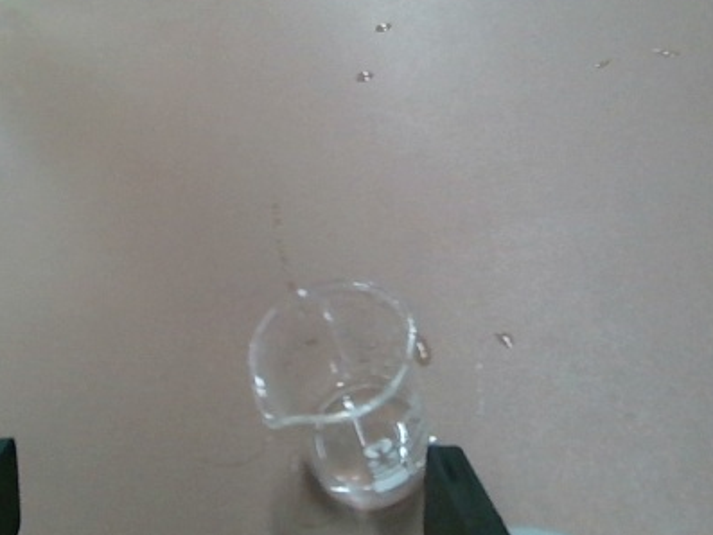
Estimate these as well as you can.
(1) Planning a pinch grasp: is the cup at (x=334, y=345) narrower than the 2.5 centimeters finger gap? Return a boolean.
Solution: false
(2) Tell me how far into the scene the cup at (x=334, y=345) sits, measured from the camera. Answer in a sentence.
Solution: Seen from the camera, the cup at (x=334, y=345) lies at a depth of 26.7 centimeters.
